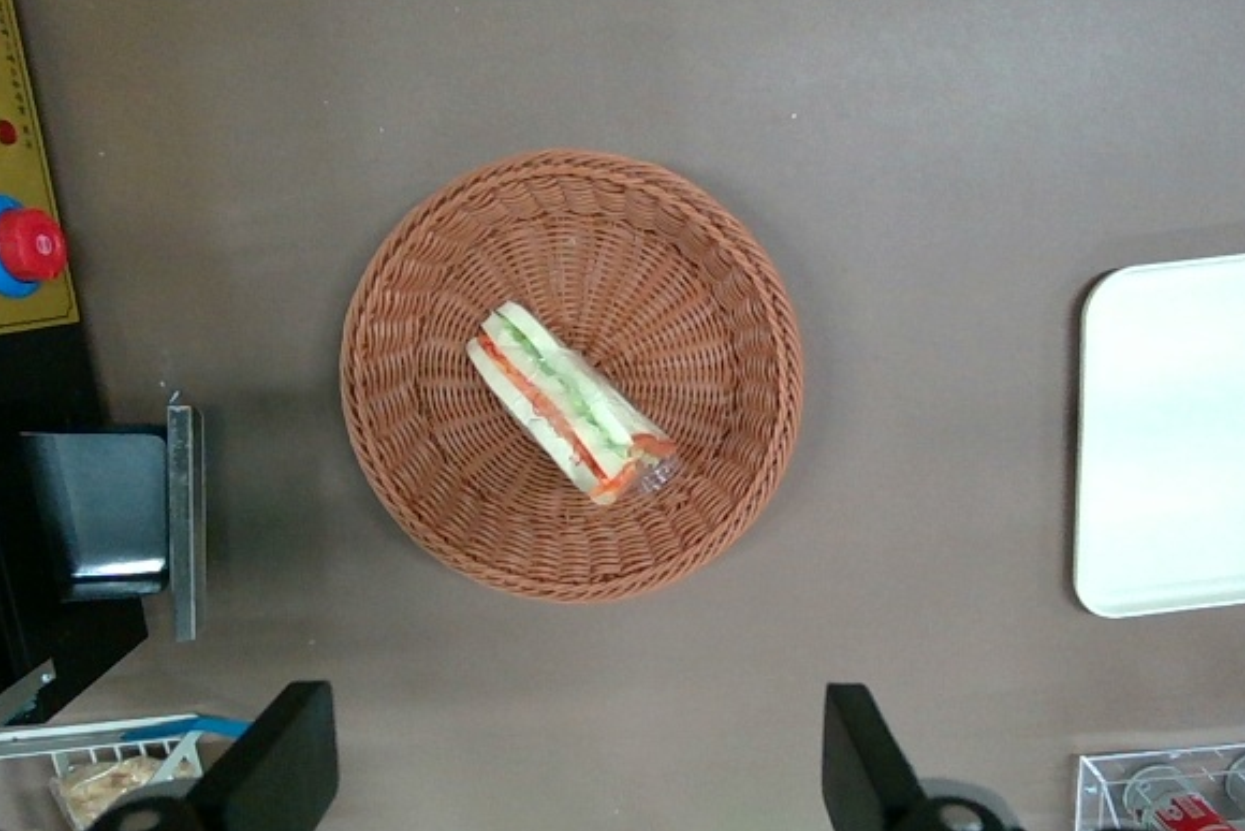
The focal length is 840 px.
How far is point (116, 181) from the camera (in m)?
0.541
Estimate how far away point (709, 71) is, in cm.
53.1
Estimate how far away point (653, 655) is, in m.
0.642
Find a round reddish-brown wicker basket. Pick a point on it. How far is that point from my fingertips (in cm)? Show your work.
Where the fingertips would meet: pixel (585, 696), depth ~ 16.3 cm
Round reddish-brown wicker basket: pixel (662, 267), depth ~ 54.7 cm
Forward = object depth - fingertip depth = 54.7 - 16.3 = 38.4 cm
Right of the fingertips ~ 2.2 cm
Down from the fingertips ~ -15.9 cm
Distance = sqrt(forward**2 + right**2 + down**2) = sqrt(38.4**2 + 2.2**2 + (-15.9)**2) = 41.6 cm
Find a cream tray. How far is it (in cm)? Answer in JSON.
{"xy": [1213, 430], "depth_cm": 60.0}
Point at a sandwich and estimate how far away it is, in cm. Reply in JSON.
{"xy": [567, 406], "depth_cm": 48.8}
